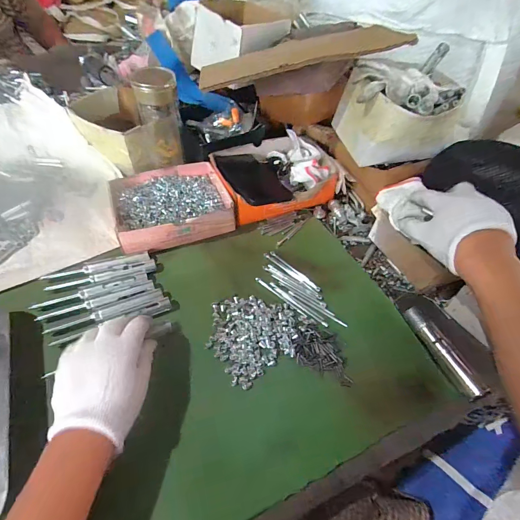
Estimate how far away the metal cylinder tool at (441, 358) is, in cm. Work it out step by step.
Opposite edges: (407, 309), (479, 396)
True size parallel to the image plane: about 14.1 cm
Size in the image = sqrt((479 - 407)^2 + (396 - 309)^2) = 113 px
Focal length: about 320 px
Depth = focal length * true size / size in the image = 320 * 14.1 / 113 = 39.9 cm
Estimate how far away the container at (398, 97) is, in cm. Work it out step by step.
Opposite edges: (333, 116), (461, 116)
True size parallel to the image plane: about 18.4 cm
Size in the image = 461 - 333 = 128 px
Depth = focal length * true size / size in the image = 320 * 18.4 / 128 = 46.0 cm
